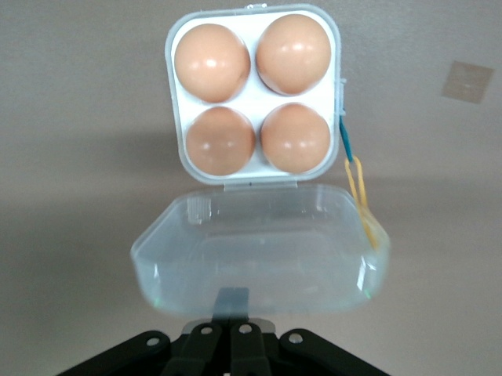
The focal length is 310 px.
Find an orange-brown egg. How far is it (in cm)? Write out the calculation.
Position in the image: (295, 136)
Endpoints: (265, 119), (324, 158)
Apparent size = √((324 - 265)² + (158 - 119)²) = 71 px
Physical size ≈ 4.2 cm
Distance = focal length × physical size / apparent size = 310 × 4.2 / 71 = 18.3 cm
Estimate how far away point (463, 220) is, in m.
0.244
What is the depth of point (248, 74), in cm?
17.0
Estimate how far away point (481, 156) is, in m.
0.227
